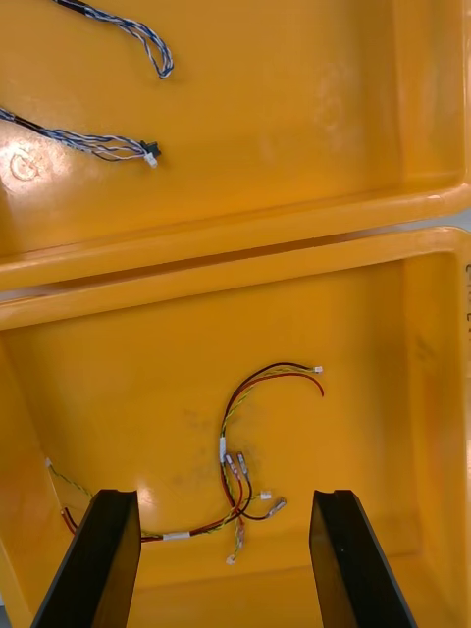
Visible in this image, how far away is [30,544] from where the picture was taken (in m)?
0.286

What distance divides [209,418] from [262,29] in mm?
272

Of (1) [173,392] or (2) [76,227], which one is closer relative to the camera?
(2) [76,227]

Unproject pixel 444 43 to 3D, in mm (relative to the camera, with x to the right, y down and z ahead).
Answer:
(116, -144, 204)

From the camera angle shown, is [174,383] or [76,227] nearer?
[76,227]

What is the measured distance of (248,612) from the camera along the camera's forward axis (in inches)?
12.47

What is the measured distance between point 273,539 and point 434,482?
142 mm

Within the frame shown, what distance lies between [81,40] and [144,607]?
1.443ft

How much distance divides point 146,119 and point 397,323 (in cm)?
22.8

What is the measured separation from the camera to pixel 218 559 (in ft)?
1.114

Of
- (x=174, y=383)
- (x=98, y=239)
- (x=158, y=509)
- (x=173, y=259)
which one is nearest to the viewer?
(x=173, y=259)

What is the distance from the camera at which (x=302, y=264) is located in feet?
0.701

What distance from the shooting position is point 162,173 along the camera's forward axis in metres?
0.262

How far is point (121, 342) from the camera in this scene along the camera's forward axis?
0.956 ft

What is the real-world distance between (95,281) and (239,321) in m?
0.111

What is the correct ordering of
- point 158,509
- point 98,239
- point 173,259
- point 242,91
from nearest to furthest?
point 173,259 → point 242,91 → point 98,239 → point 158,509

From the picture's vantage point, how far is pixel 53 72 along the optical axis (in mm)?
246

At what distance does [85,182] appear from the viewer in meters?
0.263

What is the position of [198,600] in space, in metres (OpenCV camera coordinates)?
(-0.025, 0.249, 0.333)

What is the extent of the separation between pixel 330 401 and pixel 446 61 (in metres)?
0.230

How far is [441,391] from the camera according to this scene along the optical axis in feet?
0.846

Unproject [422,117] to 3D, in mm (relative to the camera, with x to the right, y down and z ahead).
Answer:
(120, -120, 235)

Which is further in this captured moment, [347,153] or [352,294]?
[352,294]
